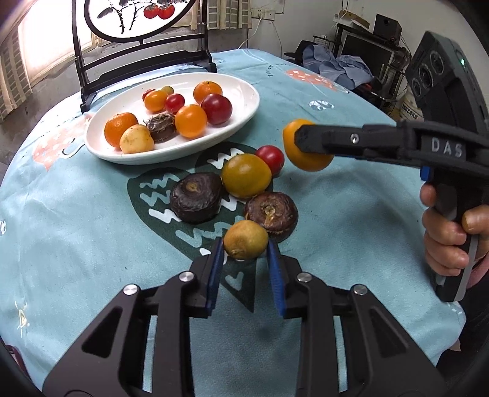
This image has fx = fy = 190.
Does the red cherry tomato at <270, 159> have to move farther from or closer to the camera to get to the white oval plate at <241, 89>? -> farther
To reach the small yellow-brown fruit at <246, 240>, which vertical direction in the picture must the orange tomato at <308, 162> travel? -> down
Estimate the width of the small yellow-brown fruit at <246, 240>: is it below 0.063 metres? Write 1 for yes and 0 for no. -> 1
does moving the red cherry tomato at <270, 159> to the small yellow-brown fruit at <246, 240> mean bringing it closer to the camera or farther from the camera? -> closer
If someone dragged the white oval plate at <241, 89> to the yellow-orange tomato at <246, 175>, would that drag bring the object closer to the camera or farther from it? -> closer
